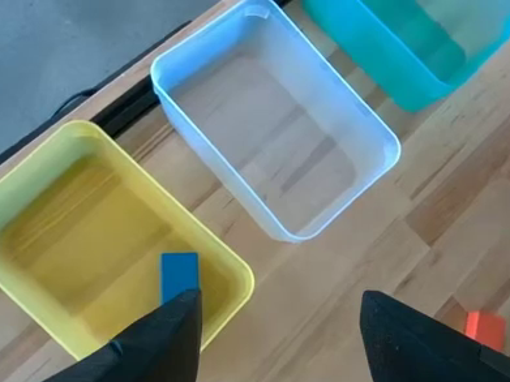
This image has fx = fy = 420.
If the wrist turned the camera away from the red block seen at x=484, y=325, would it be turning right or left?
left
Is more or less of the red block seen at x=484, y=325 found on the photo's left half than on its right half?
less
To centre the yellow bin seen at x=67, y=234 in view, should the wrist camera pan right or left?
left
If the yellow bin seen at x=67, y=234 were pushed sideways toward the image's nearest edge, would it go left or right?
left
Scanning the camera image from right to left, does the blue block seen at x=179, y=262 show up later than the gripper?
yes
